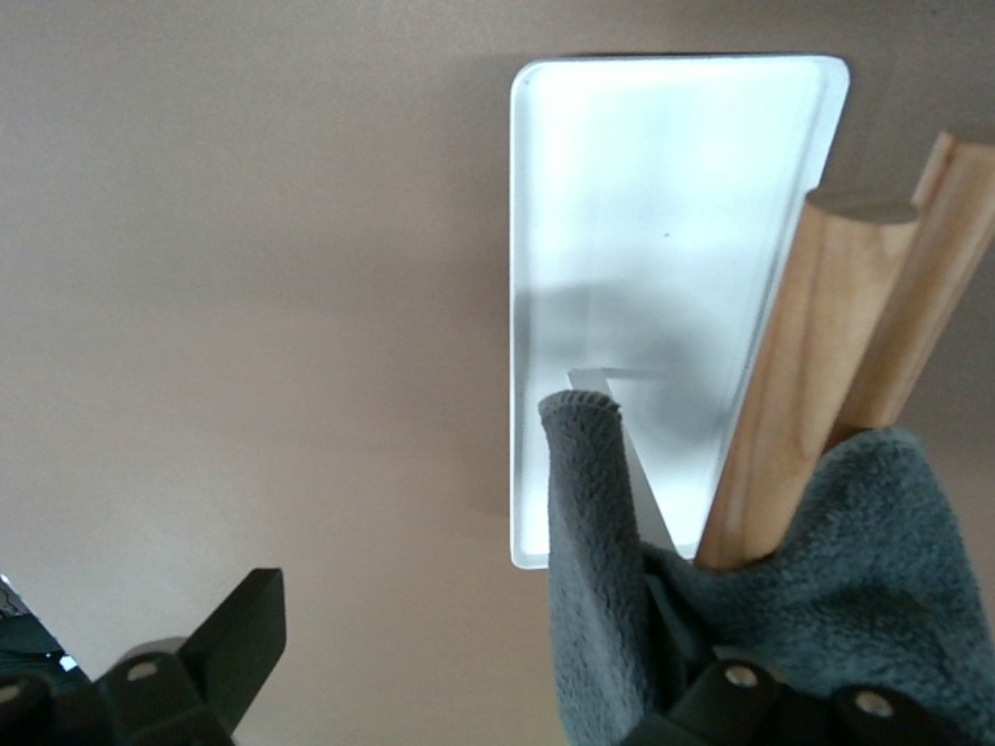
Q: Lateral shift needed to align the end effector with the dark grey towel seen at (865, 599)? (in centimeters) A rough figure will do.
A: Right: 8 cm.
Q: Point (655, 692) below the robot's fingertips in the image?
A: Yes.
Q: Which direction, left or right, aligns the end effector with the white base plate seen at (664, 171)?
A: Right.
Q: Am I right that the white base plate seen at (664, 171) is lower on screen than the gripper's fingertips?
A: No.
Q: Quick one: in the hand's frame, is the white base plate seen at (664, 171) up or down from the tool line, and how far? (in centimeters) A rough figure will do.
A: Up: 13 cm.
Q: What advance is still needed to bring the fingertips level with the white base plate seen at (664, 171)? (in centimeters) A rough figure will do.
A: 6 cm.
